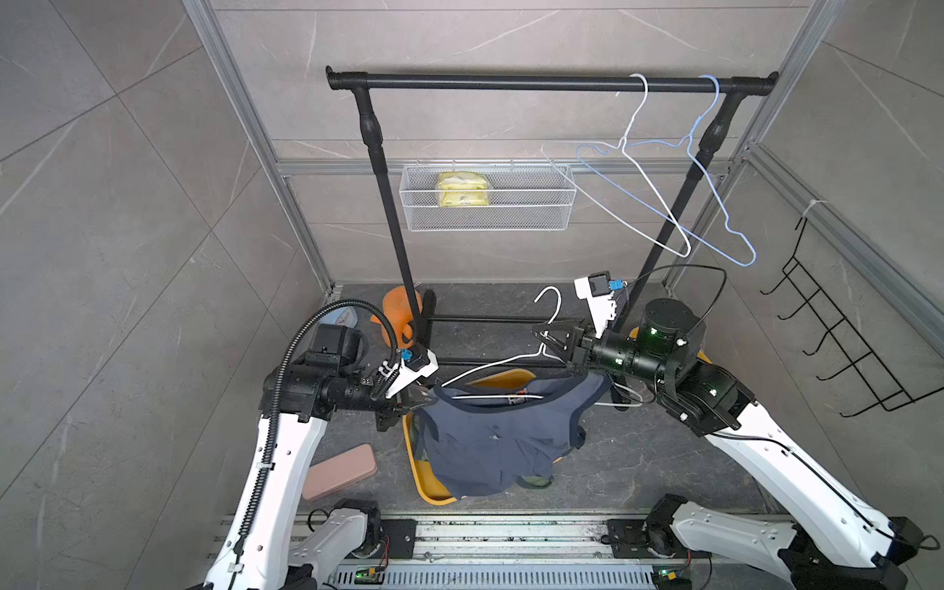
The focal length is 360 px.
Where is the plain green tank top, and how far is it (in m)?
(537, 480), 0.765 m
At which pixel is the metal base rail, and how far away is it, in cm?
(449, 554), 74.6 cm
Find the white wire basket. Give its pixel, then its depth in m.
(453, 197), 0.879 m
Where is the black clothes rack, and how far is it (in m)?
(713, 136), 0.577 m
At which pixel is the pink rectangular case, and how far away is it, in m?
(322, 477), 0.839 m
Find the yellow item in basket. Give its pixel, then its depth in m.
(457, 189), 0.887 m
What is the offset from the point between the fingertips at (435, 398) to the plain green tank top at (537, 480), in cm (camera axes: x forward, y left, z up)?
12.9, -20.1, -20.5
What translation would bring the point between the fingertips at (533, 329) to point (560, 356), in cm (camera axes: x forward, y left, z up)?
-3.0, -3.8, -4.0
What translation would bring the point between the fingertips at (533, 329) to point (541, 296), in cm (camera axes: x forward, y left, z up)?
-3.7, -0.6, 5.2
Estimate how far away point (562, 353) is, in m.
0.558
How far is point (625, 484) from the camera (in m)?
0.827
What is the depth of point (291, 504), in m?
0.408
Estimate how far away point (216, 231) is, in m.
0.752
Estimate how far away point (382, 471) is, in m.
0.843
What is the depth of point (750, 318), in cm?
92.3
